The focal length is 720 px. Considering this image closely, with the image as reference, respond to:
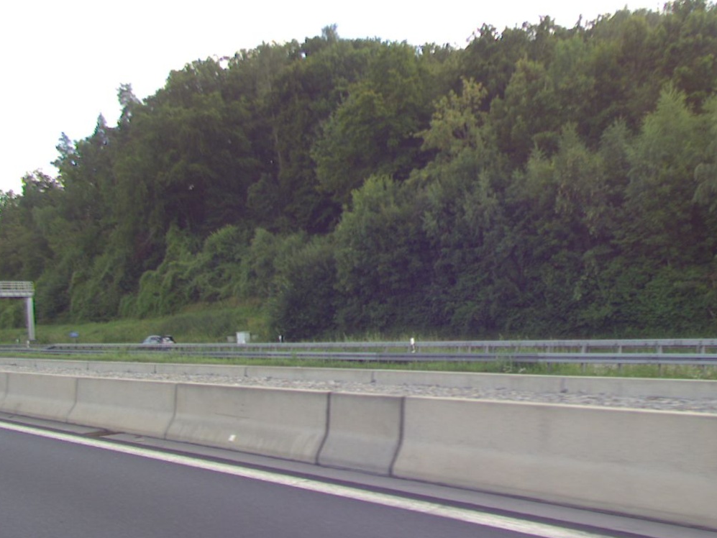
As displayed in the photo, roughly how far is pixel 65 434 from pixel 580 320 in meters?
33.4

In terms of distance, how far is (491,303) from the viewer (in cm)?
4611

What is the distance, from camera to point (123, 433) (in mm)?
11715

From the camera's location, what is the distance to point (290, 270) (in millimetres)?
62138

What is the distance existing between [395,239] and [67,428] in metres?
38.9

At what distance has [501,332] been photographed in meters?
46.5

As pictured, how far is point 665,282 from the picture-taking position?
3879cm

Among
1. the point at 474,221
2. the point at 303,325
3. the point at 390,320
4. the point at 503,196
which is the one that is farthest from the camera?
the point at 303,325

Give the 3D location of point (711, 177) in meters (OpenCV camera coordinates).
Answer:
(17.94, -4.53, 35.74)

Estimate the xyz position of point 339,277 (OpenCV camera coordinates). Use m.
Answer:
(-1.36, 0.65, 55.97)

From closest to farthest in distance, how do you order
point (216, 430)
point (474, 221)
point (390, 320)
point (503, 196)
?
point (216, 430) → point (474, 221) → point (503, 196) → point (390, 320)

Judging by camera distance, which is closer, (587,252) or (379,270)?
(587,252)

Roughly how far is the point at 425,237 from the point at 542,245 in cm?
957

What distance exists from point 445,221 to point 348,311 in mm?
11463

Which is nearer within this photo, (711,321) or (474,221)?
(711,321)

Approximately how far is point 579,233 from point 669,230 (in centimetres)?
1032

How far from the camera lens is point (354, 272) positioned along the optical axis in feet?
177

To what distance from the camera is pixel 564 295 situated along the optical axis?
42489 mm

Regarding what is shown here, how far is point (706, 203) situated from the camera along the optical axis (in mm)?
36031

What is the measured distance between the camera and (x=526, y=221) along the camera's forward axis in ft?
150

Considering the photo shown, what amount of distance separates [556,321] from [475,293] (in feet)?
19.2

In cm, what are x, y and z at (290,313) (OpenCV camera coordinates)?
(-565, 373, 6062)

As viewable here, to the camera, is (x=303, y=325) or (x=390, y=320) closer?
(x=390, y=320)
